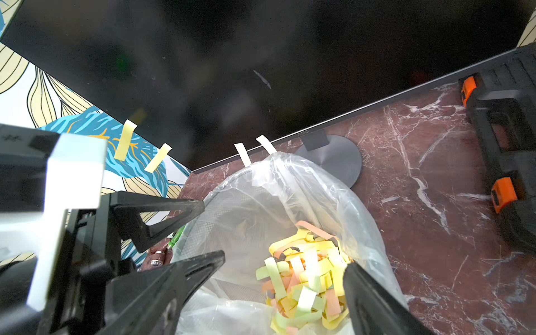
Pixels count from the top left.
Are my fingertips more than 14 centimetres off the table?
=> Yes.
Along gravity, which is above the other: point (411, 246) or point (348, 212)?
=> Point (348, 212).
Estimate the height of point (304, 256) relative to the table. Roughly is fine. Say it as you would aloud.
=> Six centimetres.
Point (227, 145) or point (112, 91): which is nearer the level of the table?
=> Point (227, 145).
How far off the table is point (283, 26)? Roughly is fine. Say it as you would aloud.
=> Thirty-six centimetres.
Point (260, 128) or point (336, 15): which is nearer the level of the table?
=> Point (260, 128).
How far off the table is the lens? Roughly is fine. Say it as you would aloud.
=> Forty-four centimetres.
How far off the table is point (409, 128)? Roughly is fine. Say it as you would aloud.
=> Zero centimetres.
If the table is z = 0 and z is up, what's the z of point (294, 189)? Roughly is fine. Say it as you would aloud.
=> Twenty-four centimetres.
